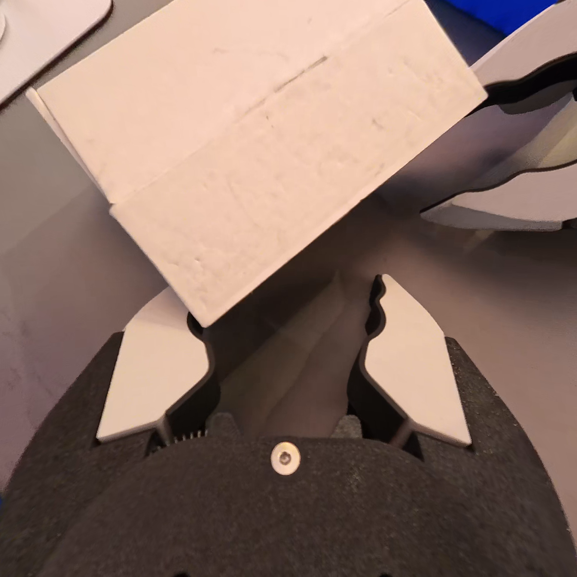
Relative to point (411, 441), how far back does point (241, 262) sit? Answer in a sentence.
The range offset of point (241, 262) beyond point (411, 441) is 24 mm.
Range to point (554, 426)? Answer in a sentence.
From where the picture was taken, point (554, 426) is about 121 mm away.
From where this photo was taken, how far away is point (346, 271)? Answer in a sentence.
Point (346, 271) sits 145 mm from the camera.
Identify the one closer to the camera: point (435, 148) or point (100, 160). Answer in a sentence.
Between point (435, 148) and point (100, 160), the one that comes first in depth is point (100, 160).
